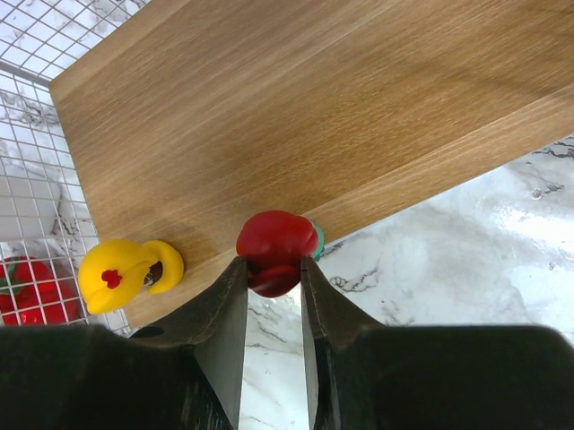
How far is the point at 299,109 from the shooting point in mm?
192

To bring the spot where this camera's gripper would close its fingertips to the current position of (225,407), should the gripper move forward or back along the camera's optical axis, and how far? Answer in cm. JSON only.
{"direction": "back", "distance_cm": 6.2}

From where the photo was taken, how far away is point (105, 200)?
0.770 feet

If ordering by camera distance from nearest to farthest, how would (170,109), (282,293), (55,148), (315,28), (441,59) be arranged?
(282,293)
(441,59)
(315,28)
(170,109)
(55,148)

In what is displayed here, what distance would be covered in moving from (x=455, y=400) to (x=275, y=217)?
0.405 feet

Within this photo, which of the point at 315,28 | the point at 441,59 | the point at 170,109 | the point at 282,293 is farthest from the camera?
the point at 170,109

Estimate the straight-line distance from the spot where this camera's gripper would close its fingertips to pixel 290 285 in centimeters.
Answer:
1.2

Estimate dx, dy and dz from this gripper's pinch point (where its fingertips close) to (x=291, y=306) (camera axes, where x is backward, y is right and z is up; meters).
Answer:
(-0.058, 0.008, -0.033)

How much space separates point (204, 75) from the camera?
0.211 metres

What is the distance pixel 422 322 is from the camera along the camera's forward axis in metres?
0.183

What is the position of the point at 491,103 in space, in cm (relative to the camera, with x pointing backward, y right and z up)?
(-16.2, 9.4, 5.3)

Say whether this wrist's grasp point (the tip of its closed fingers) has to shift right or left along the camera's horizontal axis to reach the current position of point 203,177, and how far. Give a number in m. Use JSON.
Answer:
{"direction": "left", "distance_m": 0.046}

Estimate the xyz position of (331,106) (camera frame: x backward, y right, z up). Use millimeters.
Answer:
(-186, 22, 59)

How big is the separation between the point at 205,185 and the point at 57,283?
0.127 metres

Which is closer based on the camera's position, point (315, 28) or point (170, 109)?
point (315, 28)

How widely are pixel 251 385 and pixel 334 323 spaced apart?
16.3cm

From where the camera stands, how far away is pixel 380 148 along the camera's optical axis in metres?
0.178

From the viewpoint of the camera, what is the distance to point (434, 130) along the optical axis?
17.0 centimetres

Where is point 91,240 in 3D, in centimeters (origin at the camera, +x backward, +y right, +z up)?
(-25.5, -14.5, -1.7)

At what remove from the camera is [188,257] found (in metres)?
0.214

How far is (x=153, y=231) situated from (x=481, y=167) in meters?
0.188

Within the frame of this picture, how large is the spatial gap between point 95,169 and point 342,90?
6.76 inches

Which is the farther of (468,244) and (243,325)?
(468,244)

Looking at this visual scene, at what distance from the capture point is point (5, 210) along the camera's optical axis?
0.227 meters

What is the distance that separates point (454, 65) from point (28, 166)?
0.998 feet

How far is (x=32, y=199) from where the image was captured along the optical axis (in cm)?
23.2

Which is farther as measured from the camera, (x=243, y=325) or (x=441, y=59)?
(x=441, y=59)
